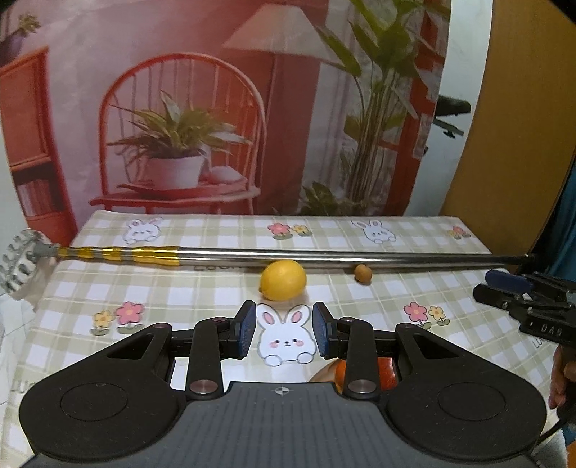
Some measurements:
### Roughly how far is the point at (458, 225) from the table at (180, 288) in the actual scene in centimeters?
approximately 66.3 cm

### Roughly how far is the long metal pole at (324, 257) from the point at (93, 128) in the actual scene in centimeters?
approximately 59.5 cm

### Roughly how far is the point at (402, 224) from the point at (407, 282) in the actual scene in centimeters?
approximately 20.6 cm

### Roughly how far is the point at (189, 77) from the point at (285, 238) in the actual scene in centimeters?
approximately 40.9 cm

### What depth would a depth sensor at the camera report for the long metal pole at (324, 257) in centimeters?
approximately 39.7 cm

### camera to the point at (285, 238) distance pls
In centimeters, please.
approximately 47.0 cm

